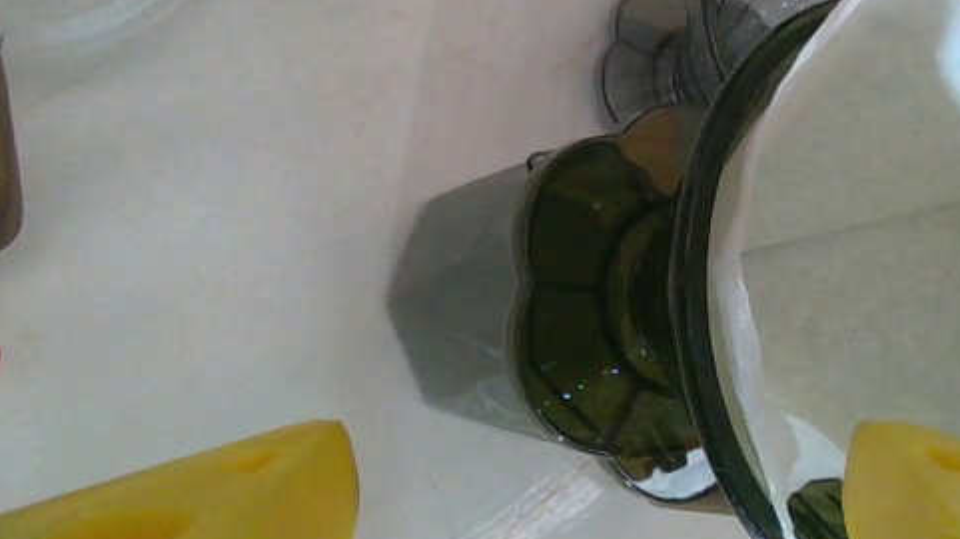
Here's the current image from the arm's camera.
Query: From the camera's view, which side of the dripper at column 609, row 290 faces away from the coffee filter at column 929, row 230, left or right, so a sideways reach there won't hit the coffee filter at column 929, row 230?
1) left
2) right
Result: 1)
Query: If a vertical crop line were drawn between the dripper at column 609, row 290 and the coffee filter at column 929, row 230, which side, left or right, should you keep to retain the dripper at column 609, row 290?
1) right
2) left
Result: 2)
